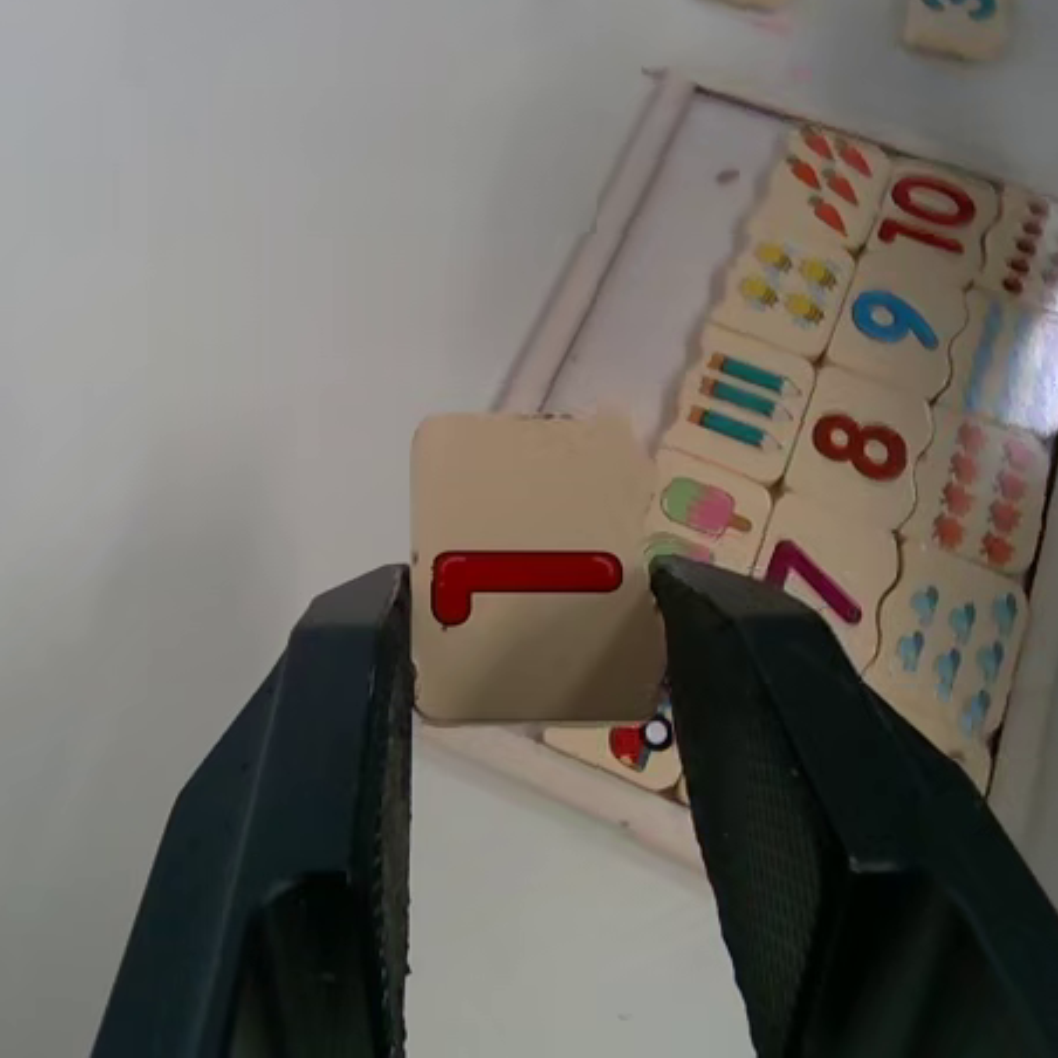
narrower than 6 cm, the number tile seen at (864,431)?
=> yes
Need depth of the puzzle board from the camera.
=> 21.8 cm
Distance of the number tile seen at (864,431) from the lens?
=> 20.6 cm
